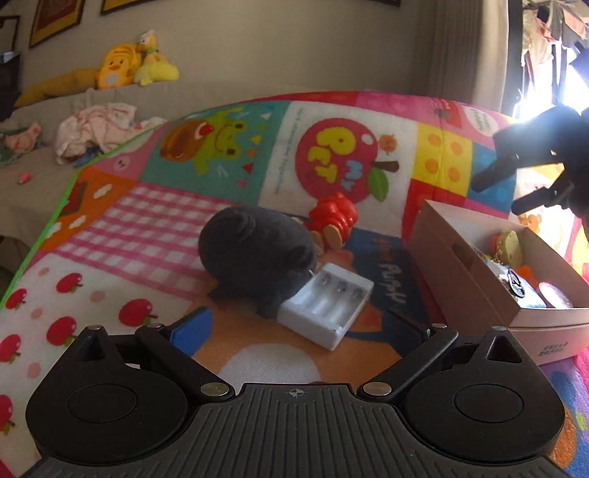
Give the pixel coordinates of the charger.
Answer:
[326, 305]

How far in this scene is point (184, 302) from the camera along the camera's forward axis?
0.654ft

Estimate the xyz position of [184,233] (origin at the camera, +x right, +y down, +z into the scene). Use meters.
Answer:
(-0.124, -0.010, 0.290)

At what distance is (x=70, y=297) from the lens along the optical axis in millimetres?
172

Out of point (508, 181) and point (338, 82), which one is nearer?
point (508, 181)

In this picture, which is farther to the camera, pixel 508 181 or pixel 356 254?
pixel 508 181

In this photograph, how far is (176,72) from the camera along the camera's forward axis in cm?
94.2

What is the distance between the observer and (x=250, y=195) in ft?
1.208

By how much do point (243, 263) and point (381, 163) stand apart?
268 mm

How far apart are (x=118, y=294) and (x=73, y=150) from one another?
0.905m

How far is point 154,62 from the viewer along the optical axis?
90.8 cm

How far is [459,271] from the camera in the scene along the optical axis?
0.679 ft

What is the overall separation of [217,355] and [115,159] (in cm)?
40.4

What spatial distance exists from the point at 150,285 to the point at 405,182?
1.121 feet

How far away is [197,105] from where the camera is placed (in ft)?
2.990

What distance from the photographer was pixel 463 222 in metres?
0.300

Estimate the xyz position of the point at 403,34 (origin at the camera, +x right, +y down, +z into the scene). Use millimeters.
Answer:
(479, -924, 889)

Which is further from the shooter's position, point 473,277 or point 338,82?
point 338,82
